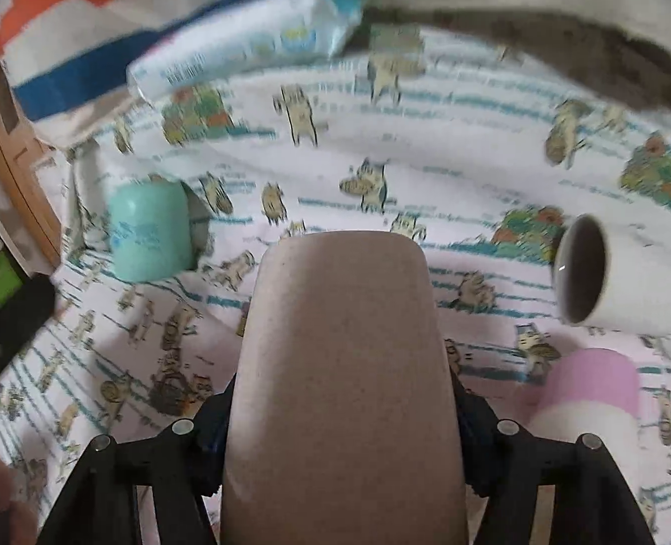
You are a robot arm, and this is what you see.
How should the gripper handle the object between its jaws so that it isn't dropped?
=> Keep a steady grip on both sides
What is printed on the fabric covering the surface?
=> Cartoon cats with blue-green lines
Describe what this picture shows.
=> A black gripper holds a beige object above a cloth printed with cartoon cats, with a teal item, a white cup lying on its side and a pink-and-white item around it.
How far from the camera would you say the tall beige cup at 345,399 is? Use a full sentence.
=> The tall beige cup at 345,399 has a depth from the camera of 0.074 metres.
How far is the tall beige cup at 345,399 to pixel 167,452? Use a full sentence.
=> The estimated distance from pixel 167,452 to the tall beige cup at 345,399 is 0.051 metres.
Give the depth of pixel 465,415 relative to the camera. Use a full sentence.
=> As far as I can tell, pixel 465,415 is 0.078 metres from the camera.
